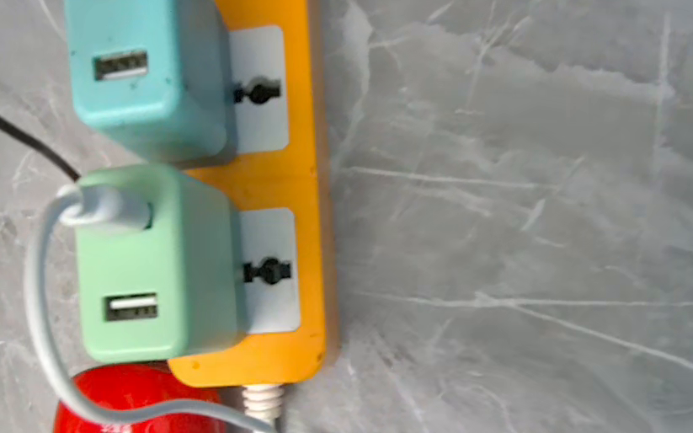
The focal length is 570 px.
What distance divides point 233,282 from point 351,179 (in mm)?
62

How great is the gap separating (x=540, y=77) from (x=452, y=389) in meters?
0.10

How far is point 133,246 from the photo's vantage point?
0.403 feet

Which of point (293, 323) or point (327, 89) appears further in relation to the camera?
point (327, 89)

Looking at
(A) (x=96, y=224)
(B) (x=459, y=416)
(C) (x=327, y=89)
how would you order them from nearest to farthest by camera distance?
1. (A) (x=96, y=224)
2. (B) (x=459, y=416)
3. (C) (x=327, y=89)

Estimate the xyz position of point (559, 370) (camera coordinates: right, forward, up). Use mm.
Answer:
(70, 183, -48)

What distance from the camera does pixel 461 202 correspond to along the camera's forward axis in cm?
19.4

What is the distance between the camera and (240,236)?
0.547ft

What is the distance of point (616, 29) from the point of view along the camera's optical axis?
7.79 inches

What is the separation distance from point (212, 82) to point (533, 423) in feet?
0.45

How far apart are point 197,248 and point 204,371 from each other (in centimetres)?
5.0

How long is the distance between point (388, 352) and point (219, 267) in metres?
0.07

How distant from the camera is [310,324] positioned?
16.2 cm

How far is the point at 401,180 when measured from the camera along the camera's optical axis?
0.646 ft

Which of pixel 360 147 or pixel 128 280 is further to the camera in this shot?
pixel 360 147

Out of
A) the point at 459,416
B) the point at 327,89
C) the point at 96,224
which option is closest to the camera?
the point at 96,224

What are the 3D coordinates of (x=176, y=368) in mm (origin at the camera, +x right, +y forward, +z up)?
(-52, 165, -43)

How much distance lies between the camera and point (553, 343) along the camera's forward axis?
18.5 centimetres

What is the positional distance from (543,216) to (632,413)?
0.07 metres

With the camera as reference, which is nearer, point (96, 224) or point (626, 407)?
point (96, 224)

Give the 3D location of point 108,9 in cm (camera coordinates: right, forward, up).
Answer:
(-5.2, 13.2, 4.1)

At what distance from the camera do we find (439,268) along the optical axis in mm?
191

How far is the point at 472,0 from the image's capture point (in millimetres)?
204
